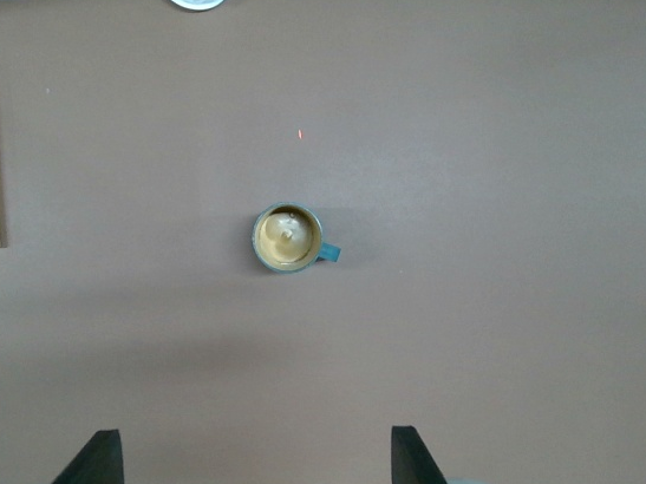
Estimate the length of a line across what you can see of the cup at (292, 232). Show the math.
Physical span ≈ 9.0 cm
Edges: (284, 202), (302, 269)
Apparent span = √((302 - 284)² + (269 - 202)²) = 69 px
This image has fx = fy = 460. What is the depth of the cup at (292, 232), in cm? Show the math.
Distance from the camera = focal length · physical span / apparent span = 460 · 9.0 / 69 = 60.0 cm
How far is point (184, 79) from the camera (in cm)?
60.4
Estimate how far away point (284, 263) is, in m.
0.61
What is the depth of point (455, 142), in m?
0.61
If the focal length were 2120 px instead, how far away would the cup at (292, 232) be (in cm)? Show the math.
Distance from the camera = focal length · physical span / apparent span = 2120 · 9.0 / 69 = 276.5 cm
